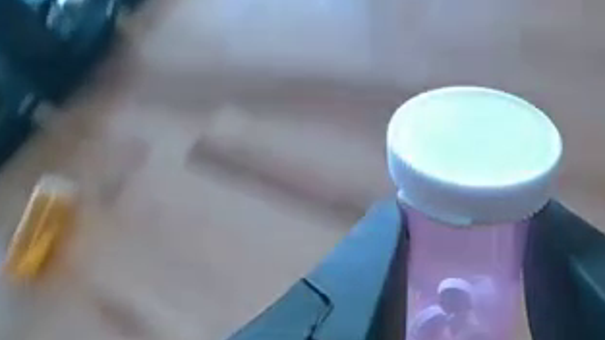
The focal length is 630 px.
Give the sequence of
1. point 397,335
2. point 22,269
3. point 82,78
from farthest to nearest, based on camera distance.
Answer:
point 82,78 → point 22,269 → point 397,335

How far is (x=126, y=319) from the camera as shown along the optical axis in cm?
37.5

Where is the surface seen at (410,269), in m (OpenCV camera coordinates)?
(0.017, 0.016, 0.100)

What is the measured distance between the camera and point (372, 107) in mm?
351

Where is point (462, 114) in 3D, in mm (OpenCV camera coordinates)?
(25, -9, 96)

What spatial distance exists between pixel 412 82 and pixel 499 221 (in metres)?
0.265

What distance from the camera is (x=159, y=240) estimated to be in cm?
39.8

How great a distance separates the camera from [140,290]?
38.2cm

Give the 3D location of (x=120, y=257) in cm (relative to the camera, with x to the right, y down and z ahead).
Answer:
(-10.8, 5.3, 41.1)

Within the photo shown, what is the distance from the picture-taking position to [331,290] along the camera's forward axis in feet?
0.239

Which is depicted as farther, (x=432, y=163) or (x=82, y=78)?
(x=82, y=78)

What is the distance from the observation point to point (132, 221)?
1.395 ft

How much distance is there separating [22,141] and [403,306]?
0.557m

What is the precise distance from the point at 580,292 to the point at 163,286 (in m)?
0.322

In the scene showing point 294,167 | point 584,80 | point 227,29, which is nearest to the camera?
point 584,80

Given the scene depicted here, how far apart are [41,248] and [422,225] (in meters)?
0.404

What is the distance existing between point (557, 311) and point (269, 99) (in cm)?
34.2

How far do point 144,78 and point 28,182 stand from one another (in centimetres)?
12.2

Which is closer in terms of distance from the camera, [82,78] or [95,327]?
[95,327]

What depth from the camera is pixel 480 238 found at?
0.297 ft

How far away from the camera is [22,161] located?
0.566 metres

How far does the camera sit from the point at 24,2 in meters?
0.563

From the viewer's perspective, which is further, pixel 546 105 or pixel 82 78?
pixel 82 78
